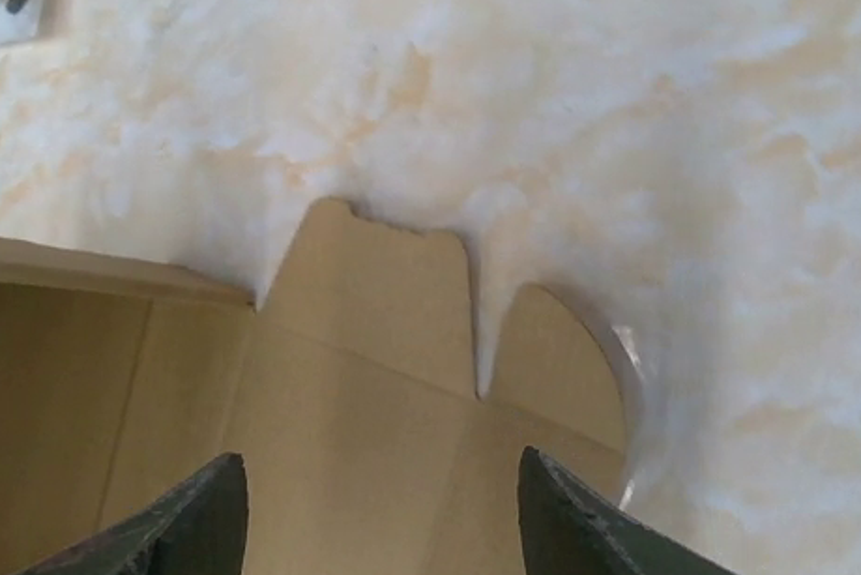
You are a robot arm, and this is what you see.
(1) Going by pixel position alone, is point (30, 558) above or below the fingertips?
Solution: below
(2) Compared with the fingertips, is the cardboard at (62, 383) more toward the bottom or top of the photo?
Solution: top
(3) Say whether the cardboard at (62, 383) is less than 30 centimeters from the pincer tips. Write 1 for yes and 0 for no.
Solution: 1
